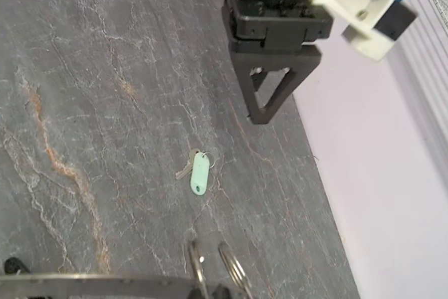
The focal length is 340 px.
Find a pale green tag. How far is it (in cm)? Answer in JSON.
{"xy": [200, 165], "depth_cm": 39.9}
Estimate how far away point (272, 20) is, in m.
0.209
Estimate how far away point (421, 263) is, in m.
0.485
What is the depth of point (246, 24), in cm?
20.9
